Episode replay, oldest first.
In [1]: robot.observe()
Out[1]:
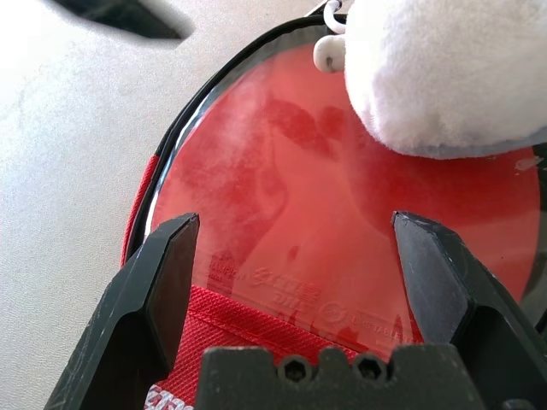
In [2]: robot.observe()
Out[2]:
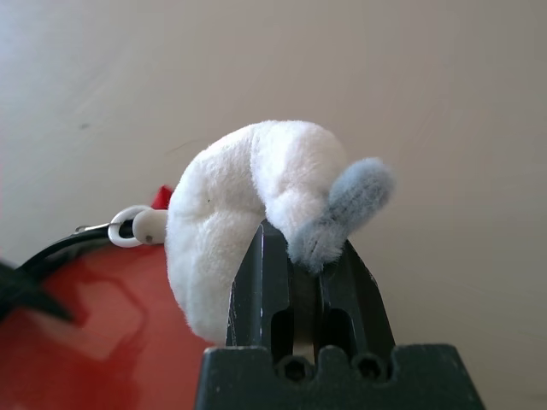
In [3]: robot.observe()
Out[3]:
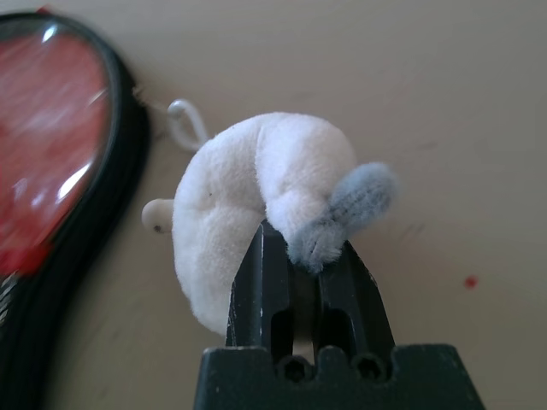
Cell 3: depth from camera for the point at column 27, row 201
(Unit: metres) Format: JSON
{"estimate_m": 0.167}

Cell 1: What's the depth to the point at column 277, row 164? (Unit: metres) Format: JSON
{"estimate_m": 0.144}

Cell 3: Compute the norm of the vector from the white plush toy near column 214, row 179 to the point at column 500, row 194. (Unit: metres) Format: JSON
{"estimate_m": 0.121}

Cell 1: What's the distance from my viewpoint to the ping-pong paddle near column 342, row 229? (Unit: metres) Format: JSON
{"estimate_m": 0.129}

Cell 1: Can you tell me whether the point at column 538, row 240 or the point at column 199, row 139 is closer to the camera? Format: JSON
{"estimate": "point at column 538, row 240"}

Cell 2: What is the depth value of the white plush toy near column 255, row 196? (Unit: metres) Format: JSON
{"estimate_m": 0.118}

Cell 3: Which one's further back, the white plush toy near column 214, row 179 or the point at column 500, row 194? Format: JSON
{"estimate": "point at column 500, row 194"}

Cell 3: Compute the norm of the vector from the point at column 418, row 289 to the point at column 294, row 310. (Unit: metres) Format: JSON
{"estimate_m": 0.073}

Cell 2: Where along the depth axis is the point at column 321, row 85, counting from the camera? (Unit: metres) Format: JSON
{"estimate_m": 0.240}

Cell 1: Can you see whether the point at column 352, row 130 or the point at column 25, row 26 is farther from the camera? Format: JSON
{"estimate": "point at column 25, row 26"}

